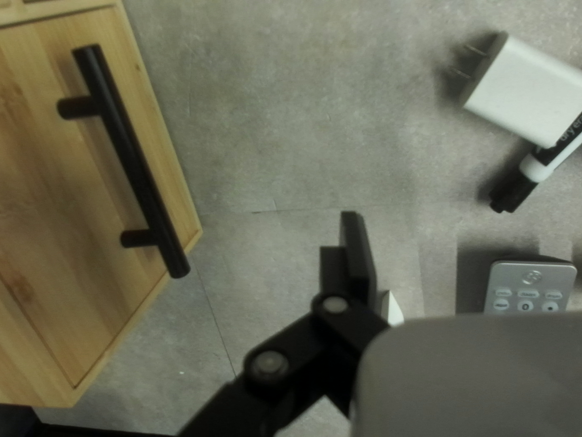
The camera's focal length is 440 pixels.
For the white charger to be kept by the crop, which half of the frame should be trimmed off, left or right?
Left

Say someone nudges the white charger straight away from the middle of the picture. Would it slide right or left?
Right

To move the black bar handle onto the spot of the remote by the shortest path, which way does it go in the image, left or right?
Right

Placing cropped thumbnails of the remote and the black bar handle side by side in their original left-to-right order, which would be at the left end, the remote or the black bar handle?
The black bar handle

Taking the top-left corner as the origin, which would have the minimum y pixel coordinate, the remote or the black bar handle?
The black bar handle

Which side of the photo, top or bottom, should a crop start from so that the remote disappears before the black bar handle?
Bottom

